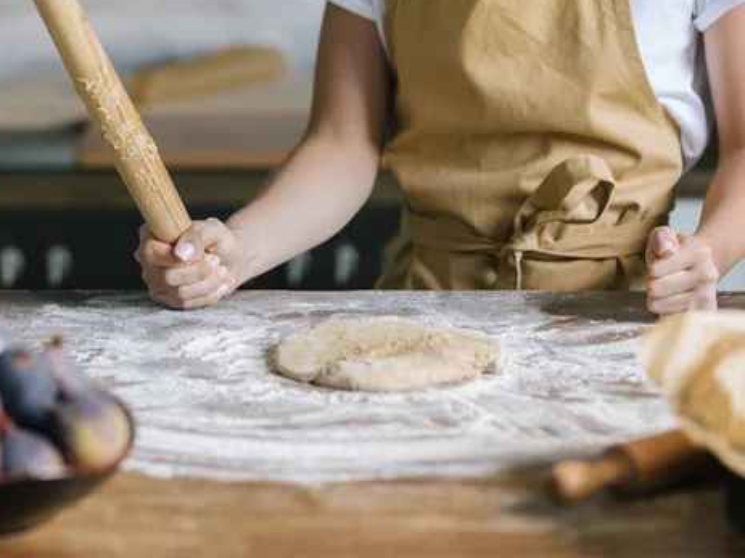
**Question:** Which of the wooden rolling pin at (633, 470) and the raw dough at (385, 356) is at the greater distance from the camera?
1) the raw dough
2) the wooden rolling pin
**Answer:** 1

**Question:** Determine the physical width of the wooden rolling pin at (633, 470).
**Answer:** 0.04 meters.

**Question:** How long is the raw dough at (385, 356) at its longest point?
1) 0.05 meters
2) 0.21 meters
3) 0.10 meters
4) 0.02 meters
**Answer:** 2

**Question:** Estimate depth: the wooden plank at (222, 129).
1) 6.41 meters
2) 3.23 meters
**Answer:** 2

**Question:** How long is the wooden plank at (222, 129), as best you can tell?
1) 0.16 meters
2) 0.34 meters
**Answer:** 2

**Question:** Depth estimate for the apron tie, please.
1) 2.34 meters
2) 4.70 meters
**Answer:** 1

